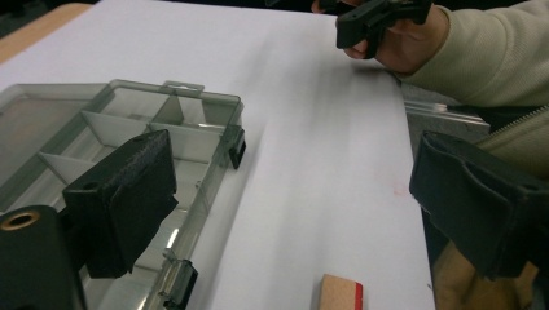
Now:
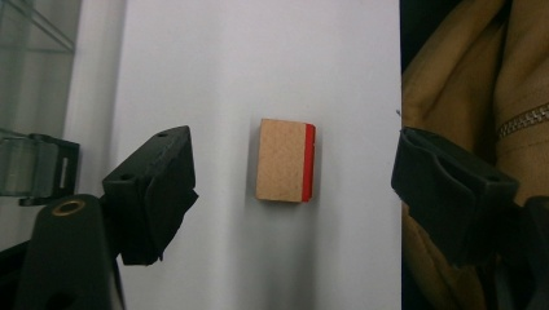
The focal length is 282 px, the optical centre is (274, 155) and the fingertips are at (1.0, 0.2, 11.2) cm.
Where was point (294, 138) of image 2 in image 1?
[347, 292]
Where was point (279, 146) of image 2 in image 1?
[336, 296]
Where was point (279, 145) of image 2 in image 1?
[336, 295]
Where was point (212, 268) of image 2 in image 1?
out of view
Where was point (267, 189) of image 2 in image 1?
out of view
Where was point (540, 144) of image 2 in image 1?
out of view
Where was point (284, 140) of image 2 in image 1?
[339, 291]
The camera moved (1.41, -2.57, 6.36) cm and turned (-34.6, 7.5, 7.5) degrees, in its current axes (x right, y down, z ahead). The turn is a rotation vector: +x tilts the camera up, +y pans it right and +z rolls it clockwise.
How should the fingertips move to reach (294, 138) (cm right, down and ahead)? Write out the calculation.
Same point in image 1: (347, 292)
Lens distortion: small
Without the rotation = (347, 292) rotated by (34.6, -7.5, -7.5) degrees = (308, 104)
Shift in y = 104 - 138 = -34 px
Pixels from centre = 104 - 155 = -51 px
Depth = (focal length · move down - pixels from centre · move ahead) / shift = (282 · (-2.57) - (-51) · 6.36) / (-34) = (-724.74 - (-324.36)) / (-34) = -400.38 / (-34) = 11.8 cm
Right of the camera = (x - centre x) · depth / focal length = (294 - 274) · 11.8 / 282 = 0.8 cm
Down from the camera = (y - centre y) · depth / focal length = (138 - 155) · 11.8 / 282 = -0.7 cm
From the fingertips = (right, down, depth) - fingertips = (0.8, -0.7, 11.8) - (1.0, 0.2, 11.2) = (-0.2, -0.9, 0.6) cm
Between the fingers? maybe
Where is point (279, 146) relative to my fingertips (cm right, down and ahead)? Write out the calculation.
Same point in image 1: (336, 296)
Lens distortion: small
Without the rotation = (336, 296) rotated by (34.6, -7.5, -7.5) degrees = (299, 109)
Shift in y = 109 - 146 = -37 px
Pixels from centre = 109 - 155 = -46 px
Depth = (focal length · move down - pixels from centre · move ahead) / shift = (282 · (-2.57) - (-46) · 6.36) / (-37) = (-724.74 - (-292.56)) / (-37) = -432.18 / (-37) = 11.7 cm
Right of the camera = (x - centre x) · depth / focal length = (279 - 274) · 11.7 / 282 = 0.2 cm
Down from the camera = (y - centre y) · depth / focal length = (146 - 155) · 11.7 / 282 = -0.4 cm
From the fingertips = (right, down, depth) - fingertips = (0.2, -0.4, 11.7) - (1.0, 0.2, 11.2) = (-0.8, -0.6, 0.5) cm
Between the fingers? maybe
